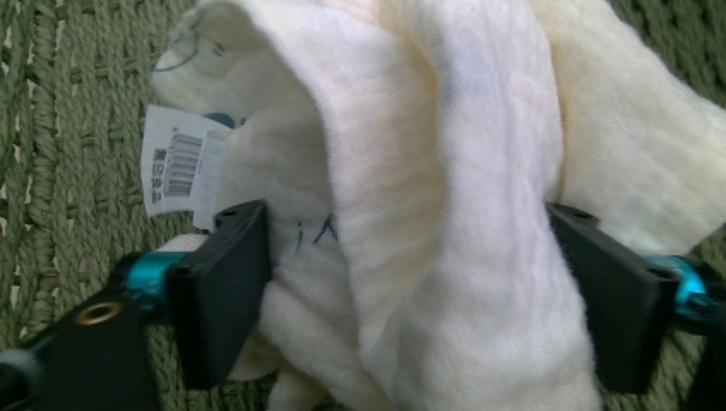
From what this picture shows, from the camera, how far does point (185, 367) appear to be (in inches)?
2.68

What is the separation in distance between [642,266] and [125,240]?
140 millimetres

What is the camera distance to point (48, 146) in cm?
12.9

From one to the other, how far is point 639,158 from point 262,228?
0.097 m

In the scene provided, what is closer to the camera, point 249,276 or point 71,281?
point 249,276

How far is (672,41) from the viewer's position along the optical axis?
0.135 metres

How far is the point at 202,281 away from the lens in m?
0.066

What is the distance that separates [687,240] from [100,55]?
0.197 meters

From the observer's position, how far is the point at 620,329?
0.069 m

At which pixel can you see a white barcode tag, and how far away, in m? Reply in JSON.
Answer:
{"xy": [175, 163], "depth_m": 0.108}

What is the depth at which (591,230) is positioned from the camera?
0.267ft

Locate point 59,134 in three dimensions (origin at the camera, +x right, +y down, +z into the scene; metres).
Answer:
(-0.109, -0.026, 0.132)

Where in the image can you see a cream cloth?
[446, 172]

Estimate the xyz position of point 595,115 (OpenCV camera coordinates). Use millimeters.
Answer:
(61, -24, 97)

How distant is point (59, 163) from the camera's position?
0.129 metres

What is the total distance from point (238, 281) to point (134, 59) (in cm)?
10.8

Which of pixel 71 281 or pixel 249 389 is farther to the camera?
pixel 71 281

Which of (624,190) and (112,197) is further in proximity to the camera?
(112,197)

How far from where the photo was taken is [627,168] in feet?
0.306
